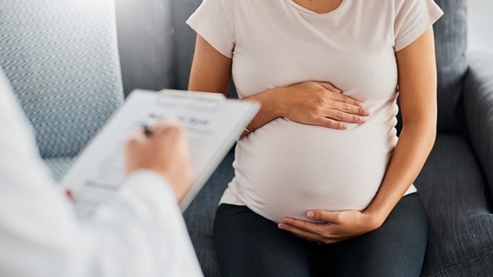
Taking depth into account, the surface at 319,22 and the clipboard at pixel 148,109 are 48 centimetres apart.
From where the picture was taken, the clipboard is about 136 centimetres away.
The actual distance between the surface at 385,6 and the surface at 466,202 is close to 43 centimetres.
The estimated depth of the surface at 103,184 from the camera is 131 centimetres.
In this image, the depth of the surface at 319,22 is roughly 172 centimetres.
